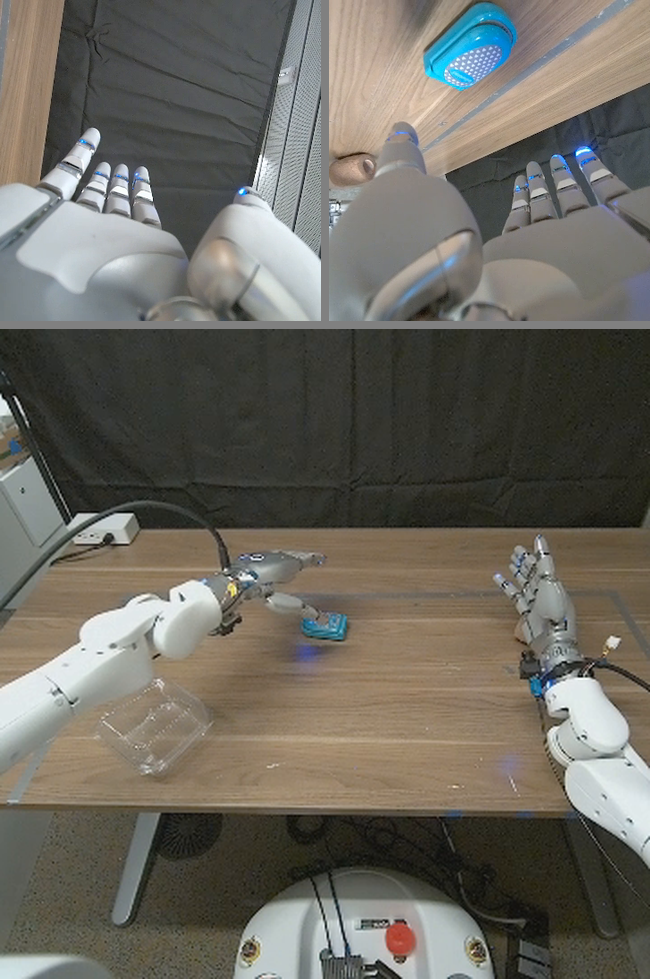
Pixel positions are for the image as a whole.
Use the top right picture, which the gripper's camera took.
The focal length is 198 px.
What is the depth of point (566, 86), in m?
0.329
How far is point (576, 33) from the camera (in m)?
0.218
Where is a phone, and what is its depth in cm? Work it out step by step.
Location: (468, 46)
Edge pixels: (440, 81), (507, 15)
Size in pixels = √((507 - 440)² + (81 - 15)²) = 94 px
Real size ≈ 8.2 cm
Depth = focal length · real size / size in pixels = 198 · 8.2 / 94 = 17.3 cm
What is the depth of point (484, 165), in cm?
86.7
